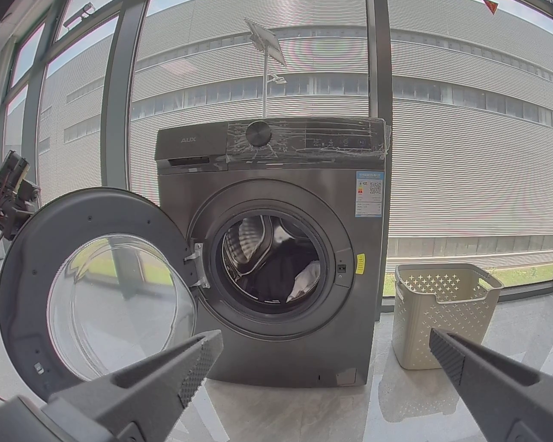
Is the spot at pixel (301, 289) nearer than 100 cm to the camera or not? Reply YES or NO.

YES

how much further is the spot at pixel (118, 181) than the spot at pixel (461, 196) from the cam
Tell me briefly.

38.3 cm.

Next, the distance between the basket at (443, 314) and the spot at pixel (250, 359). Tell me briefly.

Straight line: 64.3 cm.

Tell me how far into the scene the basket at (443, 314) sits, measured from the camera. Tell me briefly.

55.9 cm from the camera.

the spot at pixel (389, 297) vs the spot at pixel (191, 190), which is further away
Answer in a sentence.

I'd go with the spot at pixel (389, 297).

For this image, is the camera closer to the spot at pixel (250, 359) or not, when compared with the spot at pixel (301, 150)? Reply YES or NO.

NO

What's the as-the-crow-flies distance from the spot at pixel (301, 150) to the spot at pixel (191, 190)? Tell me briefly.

29.8 cm or so.

